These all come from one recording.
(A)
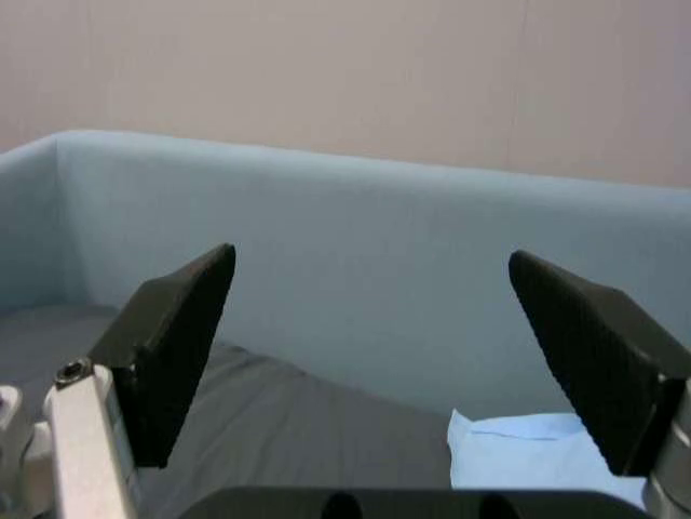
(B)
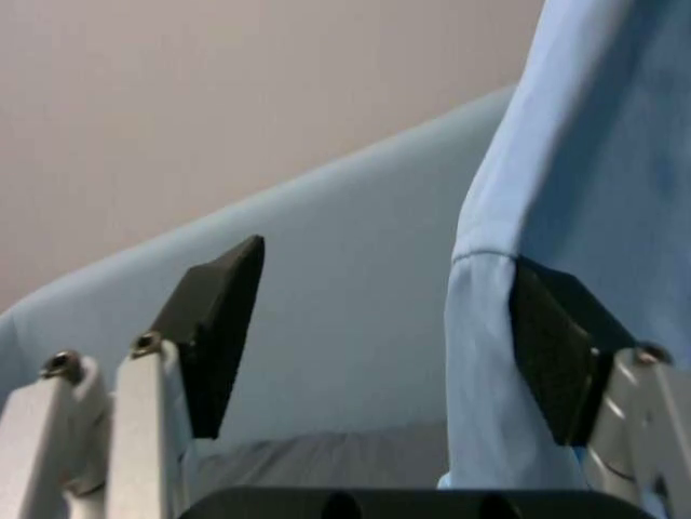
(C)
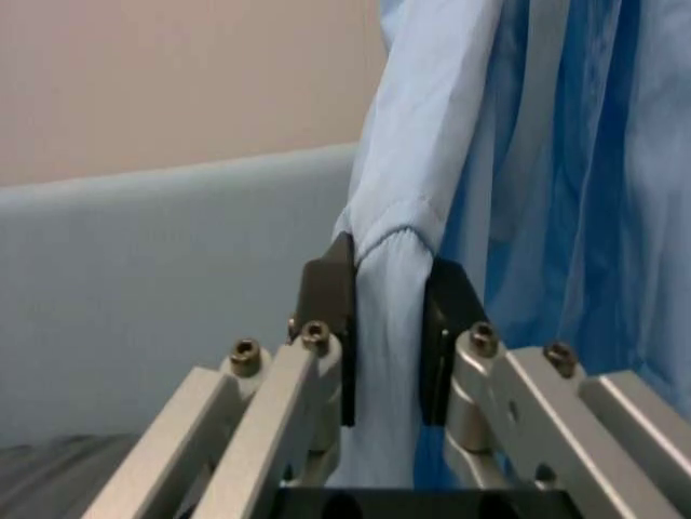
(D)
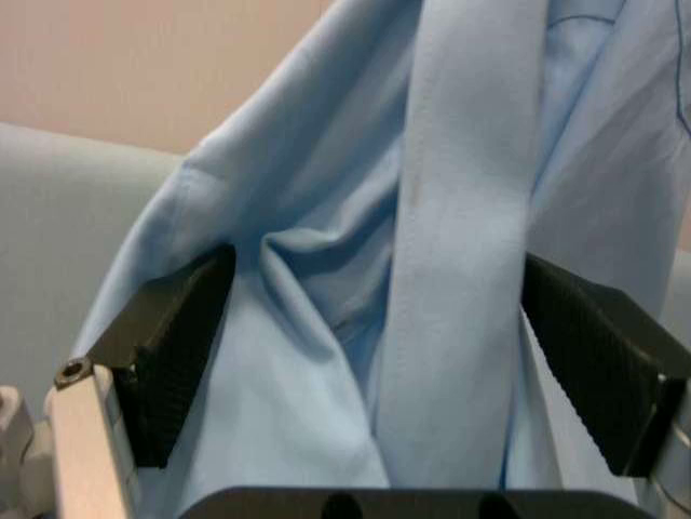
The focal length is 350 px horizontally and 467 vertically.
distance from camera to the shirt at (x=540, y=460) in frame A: 37.0 cm
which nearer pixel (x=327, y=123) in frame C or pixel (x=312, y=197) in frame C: pixel (x=312, y=197) in frame C
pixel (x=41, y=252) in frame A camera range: 60.4 cm
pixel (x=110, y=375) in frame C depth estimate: 65.2 cm
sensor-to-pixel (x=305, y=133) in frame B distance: 71.5 cm
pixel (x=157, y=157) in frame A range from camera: 51.9 cm
